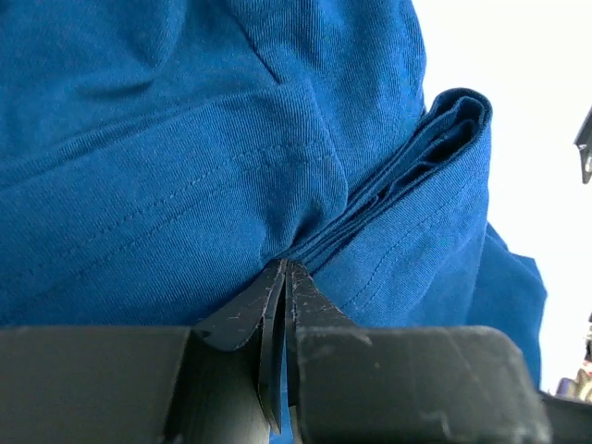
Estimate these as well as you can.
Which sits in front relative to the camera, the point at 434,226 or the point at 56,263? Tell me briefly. The point at 56,263 is nearer the lens.
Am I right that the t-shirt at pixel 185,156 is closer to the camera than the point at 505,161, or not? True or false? True
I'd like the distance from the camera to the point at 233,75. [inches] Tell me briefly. I'd estimate 4.8 inches.
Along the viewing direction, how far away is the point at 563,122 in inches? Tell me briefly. I'd say 13.4 inches.
